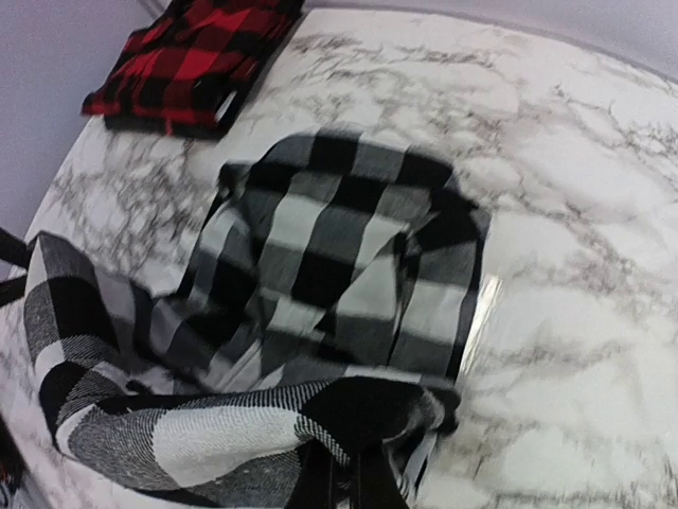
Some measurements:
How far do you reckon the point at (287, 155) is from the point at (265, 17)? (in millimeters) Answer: Approx. 183 mm.
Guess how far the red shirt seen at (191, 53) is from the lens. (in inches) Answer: Approx. 12.9 in.
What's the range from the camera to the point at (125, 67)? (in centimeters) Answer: Approx. 35.6 cm.
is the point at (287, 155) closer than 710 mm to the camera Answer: Yes.
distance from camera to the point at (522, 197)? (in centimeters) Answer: Approx. 24.1 cm.
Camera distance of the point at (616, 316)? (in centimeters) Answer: Approx. 19.2 cm.
